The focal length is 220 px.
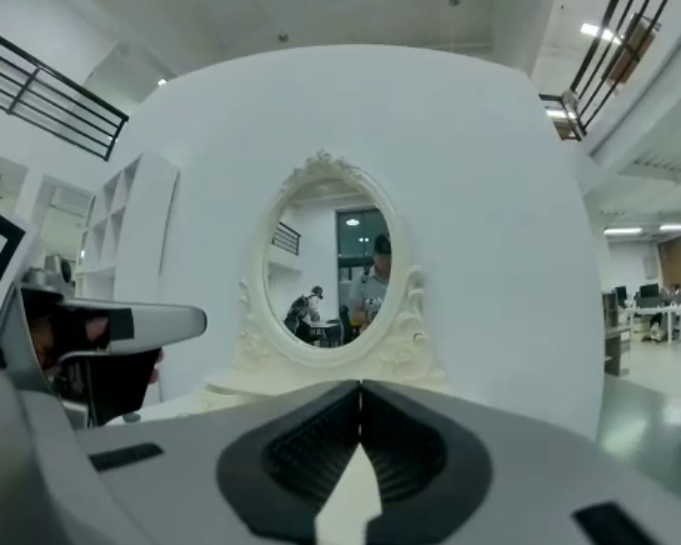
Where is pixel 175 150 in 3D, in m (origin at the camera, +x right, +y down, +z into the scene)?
(-1.118, -0.804, 1.211)

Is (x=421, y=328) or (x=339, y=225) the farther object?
(x=339, y=225)

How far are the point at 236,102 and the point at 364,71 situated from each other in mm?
768

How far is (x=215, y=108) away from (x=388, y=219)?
1.381 meters

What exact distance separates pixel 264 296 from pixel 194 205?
2.300 feet

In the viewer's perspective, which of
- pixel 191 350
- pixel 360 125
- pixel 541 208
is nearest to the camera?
pixel 541 208

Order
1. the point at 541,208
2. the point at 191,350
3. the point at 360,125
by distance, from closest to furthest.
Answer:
the point at 541,208 < the point at 360,125 < the point at 191,350

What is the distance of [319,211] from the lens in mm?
748

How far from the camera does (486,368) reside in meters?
0.489

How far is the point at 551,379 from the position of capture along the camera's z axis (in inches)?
16.67

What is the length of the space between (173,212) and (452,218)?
1353 millimetres

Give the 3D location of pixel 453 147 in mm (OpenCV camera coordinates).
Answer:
(360, -406, 608)

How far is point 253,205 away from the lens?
33.57 inches

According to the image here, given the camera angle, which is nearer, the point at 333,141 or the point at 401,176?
the point at 401,176

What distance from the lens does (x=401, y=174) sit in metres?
0.648

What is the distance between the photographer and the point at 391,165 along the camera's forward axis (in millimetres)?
664

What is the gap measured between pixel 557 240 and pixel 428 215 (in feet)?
1.308

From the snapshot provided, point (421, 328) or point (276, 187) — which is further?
point (276, 187)

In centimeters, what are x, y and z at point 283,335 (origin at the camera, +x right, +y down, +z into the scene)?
(-17.8, 19.5, 67.4)

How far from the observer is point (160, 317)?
4.86 inches

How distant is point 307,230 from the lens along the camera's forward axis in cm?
75.5

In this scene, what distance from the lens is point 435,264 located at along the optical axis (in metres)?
0.575

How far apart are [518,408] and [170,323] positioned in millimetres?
745
